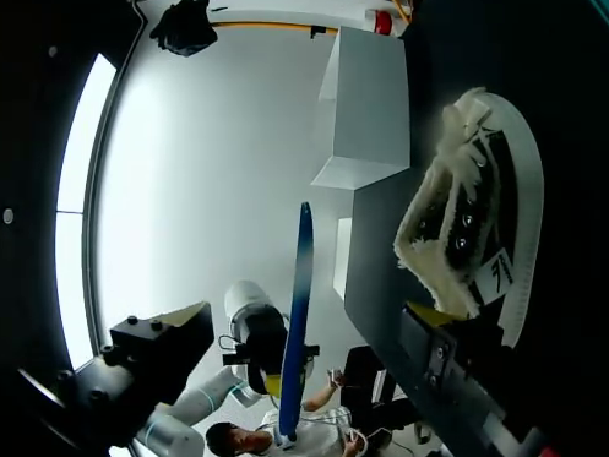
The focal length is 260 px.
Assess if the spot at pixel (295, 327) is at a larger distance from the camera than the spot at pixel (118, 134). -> Nope
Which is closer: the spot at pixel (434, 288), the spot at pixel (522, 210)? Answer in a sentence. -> Checking the spot at pixel (434, 288) against the spot at pixel (522, 210), the one with less depth is the spot at pixel (522, 210).
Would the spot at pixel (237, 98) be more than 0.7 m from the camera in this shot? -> Yep
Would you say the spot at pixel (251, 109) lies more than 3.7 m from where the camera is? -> Nope
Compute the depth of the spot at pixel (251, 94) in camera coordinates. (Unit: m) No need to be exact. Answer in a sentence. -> From the viewpoint of this photo, the spot at pixel (251, 94) is 1.6 m away.
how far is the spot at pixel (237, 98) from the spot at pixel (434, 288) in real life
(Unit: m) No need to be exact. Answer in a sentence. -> A string stretched from the spot at pixel (434, 288) to the spot at pixel (237, 98) would measure 1.8 m.
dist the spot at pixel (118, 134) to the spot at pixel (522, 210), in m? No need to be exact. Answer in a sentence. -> The direct distance between the spot at pixel (118, 134) and the spot at pixel (522, 210) works out to 2.2 m.
